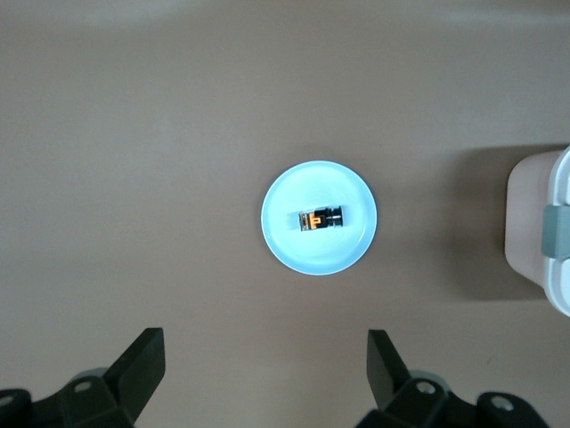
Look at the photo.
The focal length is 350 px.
1. Range to the white lidded box at (535, 223)? Answer in a sentence.
The white lidded box at (535, 223) lies at roughly 46.8 centimetres from the camera.
2. Tell me if the light blue plate at (294, 245) is beyond 120 centimetres from the camera. (yes/no)
no
3. The orange switch at (321, 218) is how far from the camera? Answer in a sentence.
In this image, the depth of the orange switch at (321, 218) is roughly 53.3 centimetres.
4. When you look at this picture and think about how far things are from the camera, which would you say is nearer, pixel (516, 251) or pixel (376, 378)? Answer in a sentence.
Of pixel (516, 251) and pixel (376, 378), the camera is closer to pixel (376, 378).
5. Would you say pixel (136, 407) is behind pixel (86, 119), depth-wise, from the camera's view? (yes/no)
no
